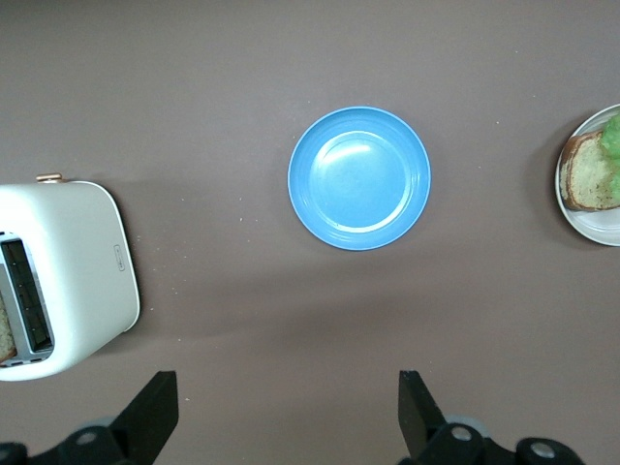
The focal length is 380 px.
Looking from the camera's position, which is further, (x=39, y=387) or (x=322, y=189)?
(x=39, y=387)

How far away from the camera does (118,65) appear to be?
52.7cm

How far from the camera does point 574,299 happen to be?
56.3 cm

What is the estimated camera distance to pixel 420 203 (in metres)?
0.530

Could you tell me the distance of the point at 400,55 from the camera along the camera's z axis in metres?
0.521

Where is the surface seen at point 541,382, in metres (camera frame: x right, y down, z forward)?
(0.356, 0.228, 0.581)

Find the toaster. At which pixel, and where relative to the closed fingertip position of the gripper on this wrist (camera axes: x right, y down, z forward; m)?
(68, 276), offset (-0.264, -0.017, 0.254)

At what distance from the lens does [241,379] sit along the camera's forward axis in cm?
58.9

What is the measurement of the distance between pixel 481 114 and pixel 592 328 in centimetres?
36.7

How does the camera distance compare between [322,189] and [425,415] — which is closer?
[425,415]

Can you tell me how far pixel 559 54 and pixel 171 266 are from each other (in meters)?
0.633

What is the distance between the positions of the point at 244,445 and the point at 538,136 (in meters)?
0.652

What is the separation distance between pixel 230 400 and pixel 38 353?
0.280 metres

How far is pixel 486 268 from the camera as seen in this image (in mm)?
559

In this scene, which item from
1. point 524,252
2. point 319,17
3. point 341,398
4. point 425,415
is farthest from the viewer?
point 341,398

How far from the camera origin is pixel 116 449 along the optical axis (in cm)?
9.8

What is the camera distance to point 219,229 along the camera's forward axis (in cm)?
55.7

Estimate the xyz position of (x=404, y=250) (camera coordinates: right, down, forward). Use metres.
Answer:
(0.136, 0.021, 0.557)
